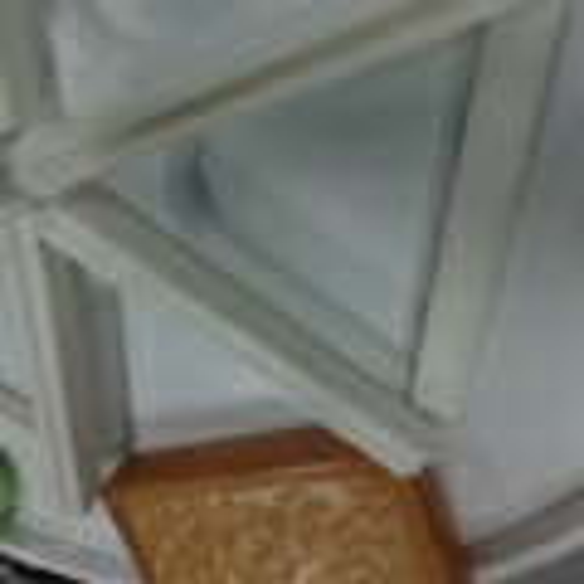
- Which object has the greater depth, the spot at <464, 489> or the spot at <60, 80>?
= spot at <464, 489>
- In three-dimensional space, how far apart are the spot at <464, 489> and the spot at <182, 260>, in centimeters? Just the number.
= 8.6
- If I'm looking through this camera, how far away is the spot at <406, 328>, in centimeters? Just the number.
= 14.0
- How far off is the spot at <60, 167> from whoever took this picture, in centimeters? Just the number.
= 12.0
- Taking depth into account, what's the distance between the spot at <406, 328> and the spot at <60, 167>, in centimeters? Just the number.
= 6.7
